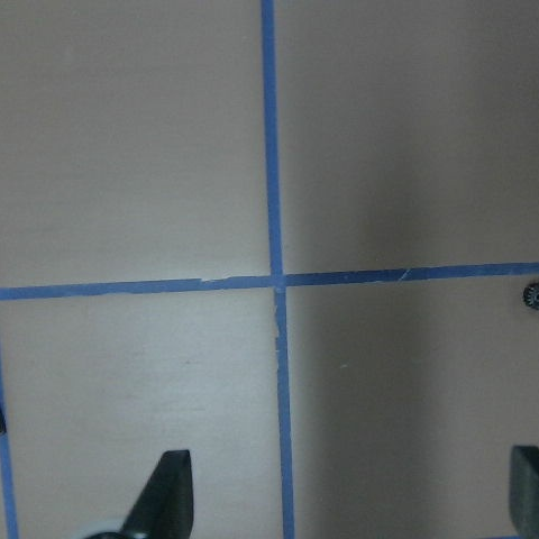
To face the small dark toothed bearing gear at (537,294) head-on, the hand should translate 0.174 m to the right and 0.008 m up.
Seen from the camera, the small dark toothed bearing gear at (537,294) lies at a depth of 0.426 m.
